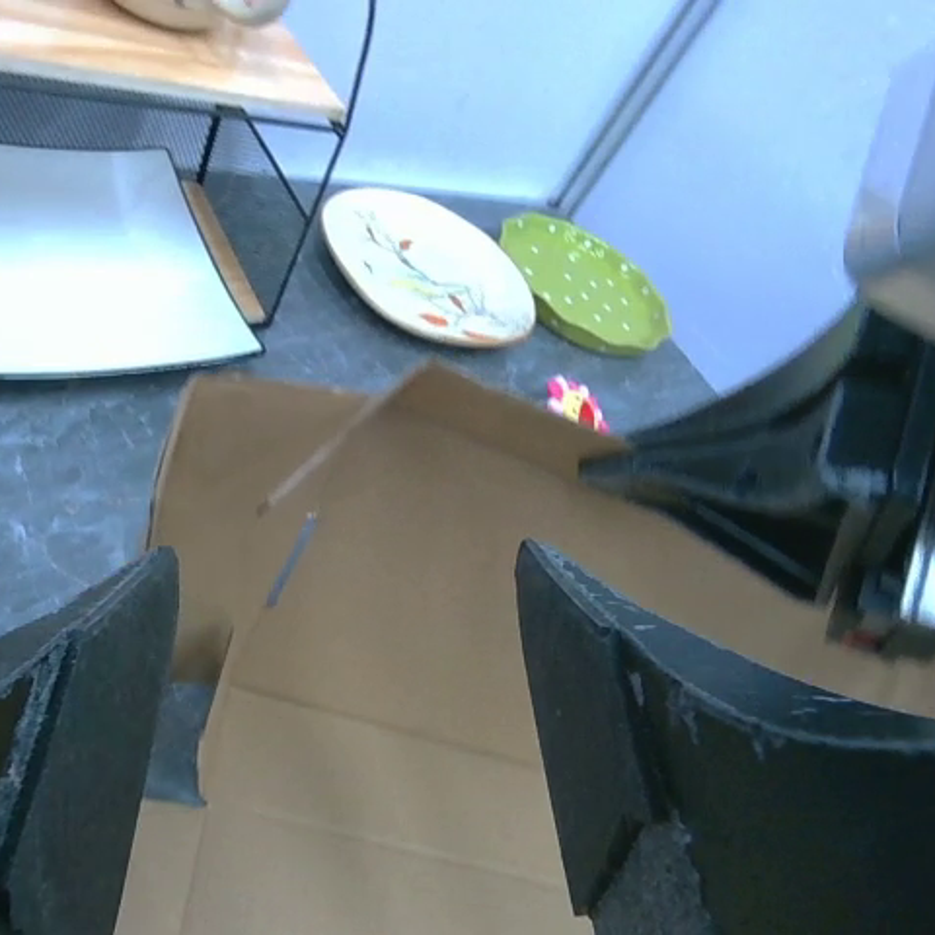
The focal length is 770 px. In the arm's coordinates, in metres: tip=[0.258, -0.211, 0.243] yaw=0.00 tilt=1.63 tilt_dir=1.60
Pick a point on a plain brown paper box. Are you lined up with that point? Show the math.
Plain brown paper box: at (376, 793)
Where the gripper would land if lowered straight down: (137, 880)
Offset right in the picture: about 0.106 m
Offset up in the picture: about 0.049 m
Picture right, in the arm's axes = (cos(yaw), sin(yaw)) = (cos(0.00), sin(0.00)) = (1.000, 0.000)
Picture up, in the arm's axes = (-sin(yaw), cos(yaw)) = (0.000, 1.000)
Move = offset right * picture right + offset up * picture up = 0.106 * (1.000, 0.000) + 0.049 * (0.000, 1.000) = (0.106, 0.049) m
Goal = tip + move = (0.258, -0.211) + (0.106, 0.049) = (0.364, -0.162) m
Distance to move = sqrt(0.106^2 + 0.049^2) = 0.117 m
Lined up (within 0.02 m)? 0.117 >= 0.02, so no
